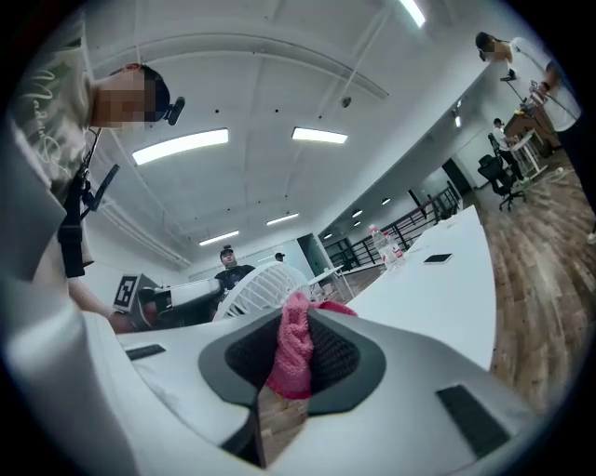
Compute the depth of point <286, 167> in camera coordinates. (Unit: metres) 3.59 m
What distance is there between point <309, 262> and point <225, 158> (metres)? 4.54 m
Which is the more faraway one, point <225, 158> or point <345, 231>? Point <345, 231>
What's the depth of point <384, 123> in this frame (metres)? 2.34 m
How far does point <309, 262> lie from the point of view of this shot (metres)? 5.56 m
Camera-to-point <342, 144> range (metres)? 3.40 m
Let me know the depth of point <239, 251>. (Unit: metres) 4.80 m
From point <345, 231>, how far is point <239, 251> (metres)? 4.35 m
